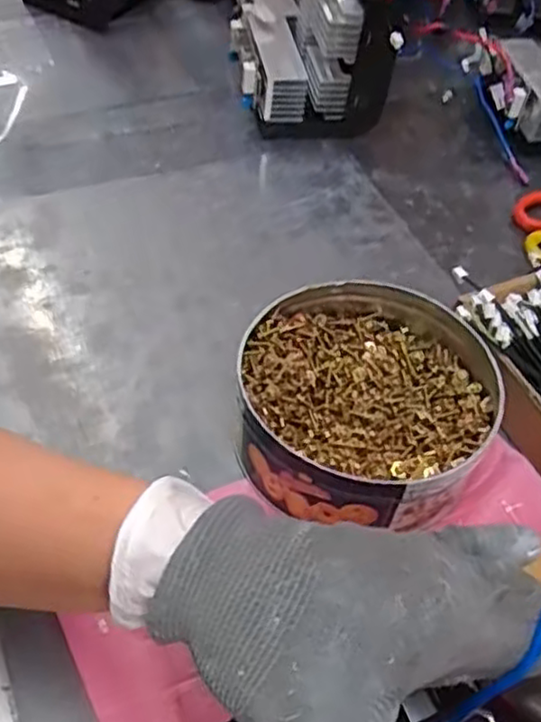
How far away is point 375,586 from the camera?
205mm

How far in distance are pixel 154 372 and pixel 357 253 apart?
0.187 metres

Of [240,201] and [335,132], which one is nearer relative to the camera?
[240,201]

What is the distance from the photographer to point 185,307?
501mm

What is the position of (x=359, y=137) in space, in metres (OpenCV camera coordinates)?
(0.079, -0.196, 0.646)

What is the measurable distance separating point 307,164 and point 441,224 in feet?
0.415

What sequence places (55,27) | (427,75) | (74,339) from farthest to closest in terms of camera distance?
(427,75), (55,27), (74,339)

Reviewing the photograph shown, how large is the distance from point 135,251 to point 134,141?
13.6 centimetres

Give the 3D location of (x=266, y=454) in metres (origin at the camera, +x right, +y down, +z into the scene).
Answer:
(-0.002, 0.050, 0.377)

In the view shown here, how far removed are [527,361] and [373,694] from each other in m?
0.290

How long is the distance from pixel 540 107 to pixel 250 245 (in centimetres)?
29.1

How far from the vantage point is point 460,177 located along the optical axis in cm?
62.1

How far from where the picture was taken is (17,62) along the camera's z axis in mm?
658

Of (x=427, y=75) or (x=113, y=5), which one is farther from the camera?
(x=427, y=75)

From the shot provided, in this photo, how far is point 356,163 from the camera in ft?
2.050

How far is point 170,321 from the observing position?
49.2 cm

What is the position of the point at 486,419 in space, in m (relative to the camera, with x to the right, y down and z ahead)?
(0.124, 0.034, 0.402)

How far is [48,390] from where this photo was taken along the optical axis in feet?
1.457

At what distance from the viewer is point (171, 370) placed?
46.6 centimetres

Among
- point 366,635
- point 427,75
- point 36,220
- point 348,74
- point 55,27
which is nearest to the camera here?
point 366,635

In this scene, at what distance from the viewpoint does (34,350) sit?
0.464 metres

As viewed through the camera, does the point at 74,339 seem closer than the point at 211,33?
Yes

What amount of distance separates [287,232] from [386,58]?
6.57 inches
